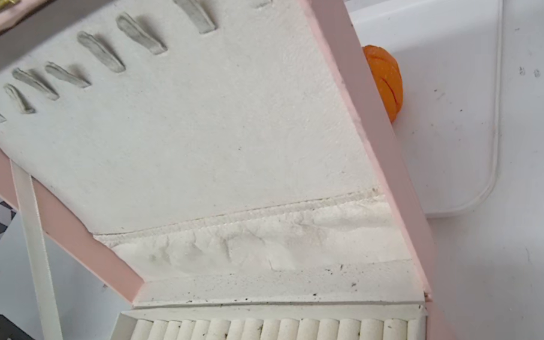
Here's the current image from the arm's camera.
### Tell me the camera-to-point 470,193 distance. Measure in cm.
about 27.8 centimetres

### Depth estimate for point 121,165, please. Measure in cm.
about 22.6 centimetres

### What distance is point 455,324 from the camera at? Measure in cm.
about 23.6 centimetres

